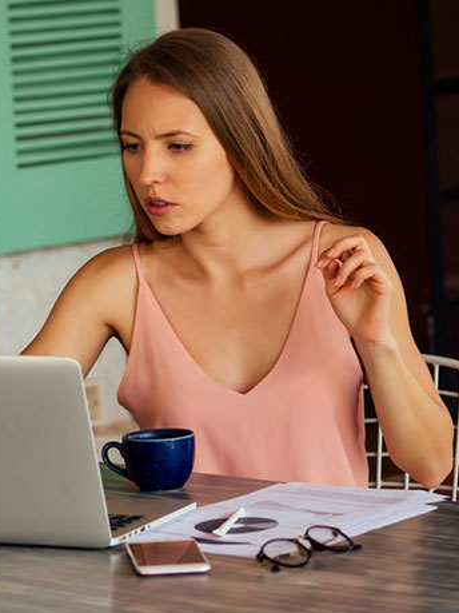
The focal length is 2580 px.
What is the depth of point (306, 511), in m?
3.06
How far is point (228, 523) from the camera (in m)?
3.03
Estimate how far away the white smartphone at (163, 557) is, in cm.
291.3
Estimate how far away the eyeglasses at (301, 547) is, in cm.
293.2
